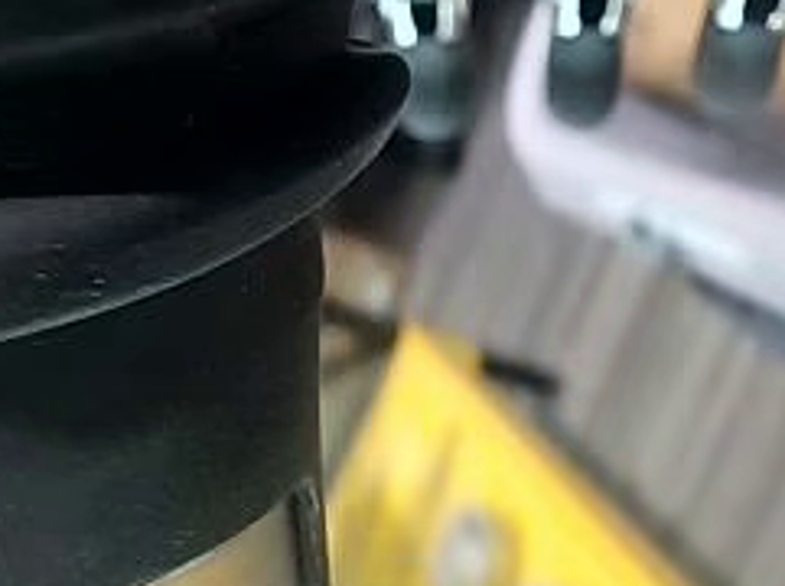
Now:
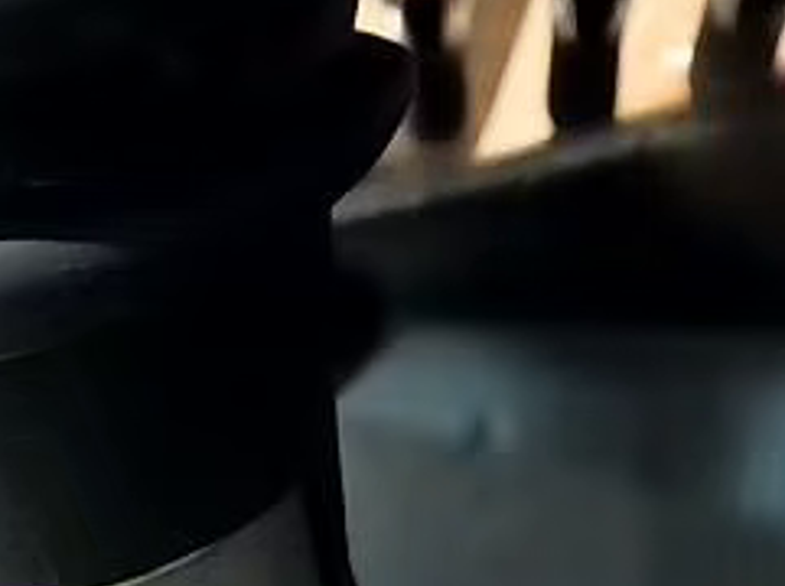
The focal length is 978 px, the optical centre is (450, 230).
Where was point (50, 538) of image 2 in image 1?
on the gripper
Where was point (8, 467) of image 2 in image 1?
on the gripper
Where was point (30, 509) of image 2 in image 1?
on the gripper
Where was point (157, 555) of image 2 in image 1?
on the gripper
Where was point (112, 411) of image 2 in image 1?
on the gripper
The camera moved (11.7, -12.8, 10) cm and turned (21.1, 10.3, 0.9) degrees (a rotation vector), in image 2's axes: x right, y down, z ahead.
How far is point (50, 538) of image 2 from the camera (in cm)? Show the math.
Same point in image 1: it moves with the camera, so can't triangulate
Estimated depth: about 6.8 cm
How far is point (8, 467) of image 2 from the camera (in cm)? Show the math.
Same point in image 1: it moves with the camera, so can't triangulate
Estimated depth: about 6.5 cm
